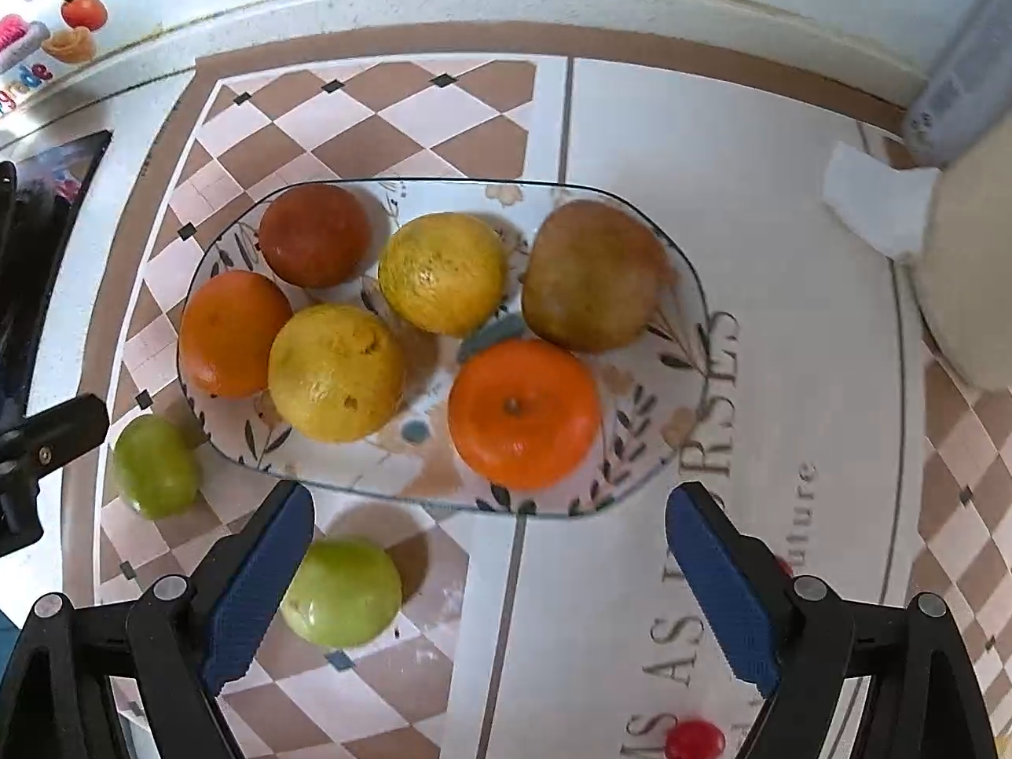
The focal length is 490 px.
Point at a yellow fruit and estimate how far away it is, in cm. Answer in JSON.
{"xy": [335, 364], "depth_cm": 18.4}
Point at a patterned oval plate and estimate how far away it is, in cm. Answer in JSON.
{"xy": [650, 382], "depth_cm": 22.2}
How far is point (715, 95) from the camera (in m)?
0.269
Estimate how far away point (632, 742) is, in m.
0.191
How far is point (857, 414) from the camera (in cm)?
21.6
